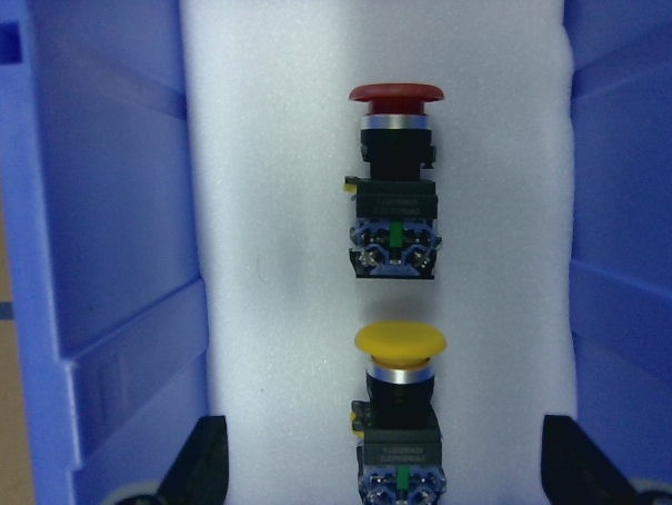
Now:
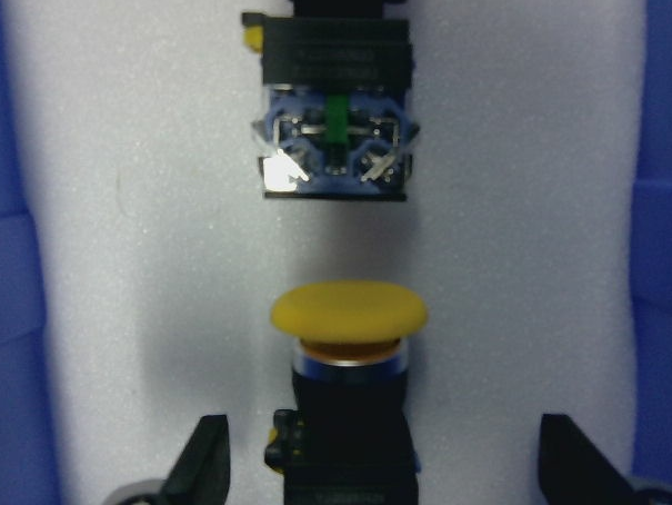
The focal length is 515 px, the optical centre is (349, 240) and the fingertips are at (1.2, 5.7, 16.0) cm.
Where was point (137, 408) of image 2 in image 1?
[263, 400]
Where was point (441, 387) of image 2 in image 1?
[453, 388]
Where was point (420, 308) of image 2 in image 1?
[442, 339]
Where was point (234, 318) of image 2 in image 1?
[325, 343]
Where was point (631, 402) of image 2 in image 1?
[573, 398]
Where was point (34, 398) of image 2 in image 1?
[202, 394]
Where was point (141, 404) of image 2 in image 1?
[266, 398]
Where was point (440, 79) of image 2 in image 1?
[452, 199]
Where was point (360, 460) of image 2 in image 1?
[408, 428]
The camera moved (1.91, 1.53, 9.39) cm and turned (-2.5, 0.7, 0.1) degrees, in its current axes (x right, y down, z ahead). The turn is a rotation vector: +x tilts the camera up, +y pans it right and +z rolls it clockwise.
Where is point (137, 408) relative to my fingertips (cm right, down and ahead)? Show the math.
In image 1: (263, 400)
Lens distortion: small
Corrected for the turn = (263, 400) rotated by (2.5, -0.7, -0.1) degrees = (258, 376)
Disparity in x = 258 - 137 = 121 px
Pixels from centre = 258 - 349 = -91 px
Depth = (focal length × move right - pixels from centre × move ahead) / disparity = (515 × 1.91 - (-91) × 9.39) / 121 = (983.65 - (-854.49)) / 121 = 1838.14 / 121 = 15.2 cm
Right of the camera = (x - centre x) × depth / focal length = (137 - 349) × 15.2 / 515 = -6.3 cm
Down from the camera = (y - centre y) × depth / focal length = (408 - 240) × 15.2 / 515 = 5.0 cm
Offset = (right, down, depth) - fingertips = (-6.3, 5.0, 15.2) - (1.2, 5.7, 16.0) = (-7.5, -0.7, -0.8) cm
Between the fingers? no
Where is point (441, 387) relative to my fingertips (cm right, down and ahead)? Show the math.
In image 1: (453, 388)
Lens distortion: small
Corrected for the turn = (453, 388) rotated by (2.5, -0.7, -0.1) degrees = (446, 363)
Disparity in y = 363 - 387 = -24 px
Pixels from centre = 363 - 240 = 123 px
Depth = (focal length × move down - pixels from centre × move ahead) / disparity = (515 × 1.53 - 123 × 9.39) / (-24) = (787.95 - 1154.97) / (-24) = -367.02 / (-24) = 15.3 cm
Right of the camera = (x - centre x) × depth / focal length = (441 - 349) × 15.3 / 515 = 2.7 cm
Down from the camera = (y - centre y) × depth / focal length = (387 - 240) × 15.3 / 515 = 4.4 cm
Offset = (right, down, depth) - fingertips = (2.7, 4.4, 15.3) - (1.2, 5.7, 16.0) = (1.5, -1.3, -0.7) cm
Between the fingers? maybe
